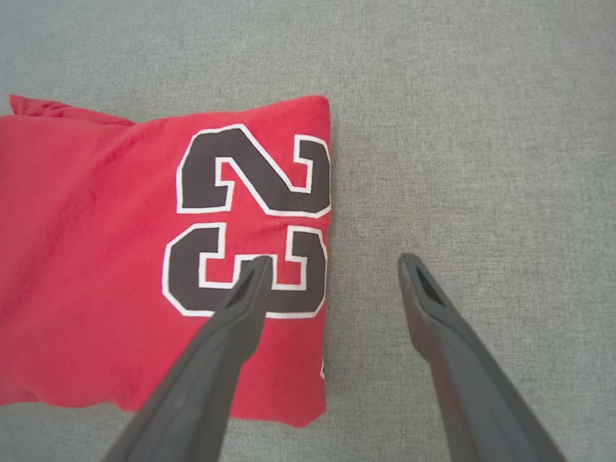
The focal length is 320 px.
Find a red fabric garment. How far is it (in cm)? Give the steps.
Location: (106, 226)
Edges: (128, 409), (136, 124)
Apparent size = sqrt((136 - 128)^2 + (409 - 124)^2) = 285 px
Actual size: about 14.8 cm
Depth = focal length * actual size / apparent size = 320 * 14.8 / 285 = 16.6 cm
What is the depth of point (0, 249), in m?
0.17
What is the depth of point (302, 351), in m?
0.15
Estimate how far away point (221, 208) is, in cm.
15.2
